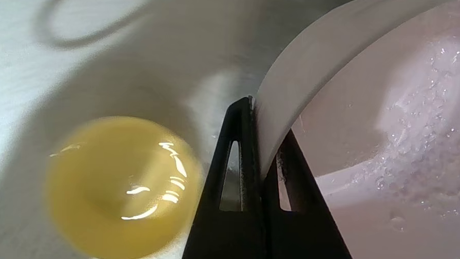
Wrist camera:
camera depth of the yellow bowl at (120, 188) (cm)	30.6
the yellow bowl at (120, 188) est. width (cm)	12.8
